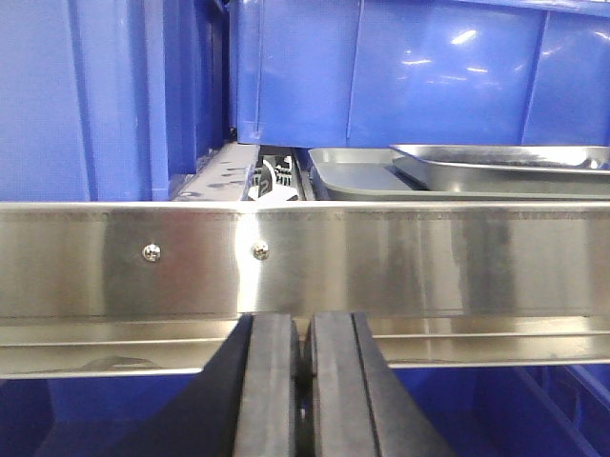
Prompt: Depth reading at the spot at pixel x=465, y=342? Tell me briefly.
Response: That's 259 mm.

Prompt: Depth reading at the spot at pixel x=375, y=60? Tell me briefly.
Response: That's 503 mm.

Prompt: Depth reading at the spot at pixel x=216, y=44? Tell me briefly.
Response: That's 449 mm.

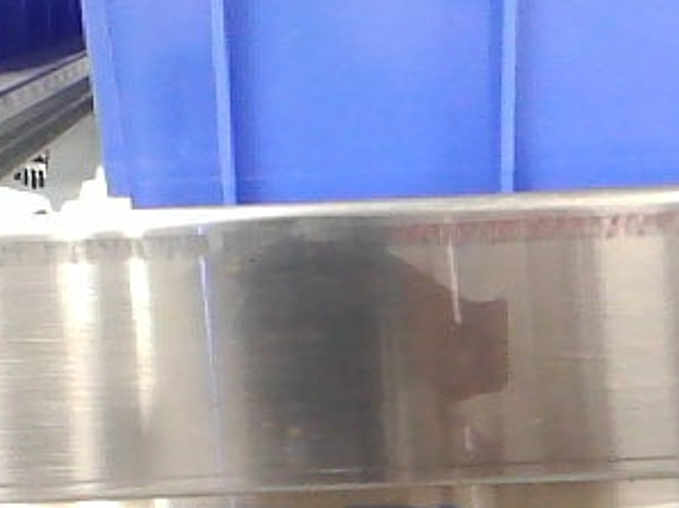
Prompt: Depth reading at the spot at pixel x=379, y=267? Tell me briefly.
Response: That's 239 mm.

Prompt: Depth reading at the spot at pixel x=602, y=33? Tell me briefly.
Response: That's 252 mm.

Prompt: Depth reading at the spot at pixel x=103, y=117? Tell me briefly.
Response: That's 263 mm.

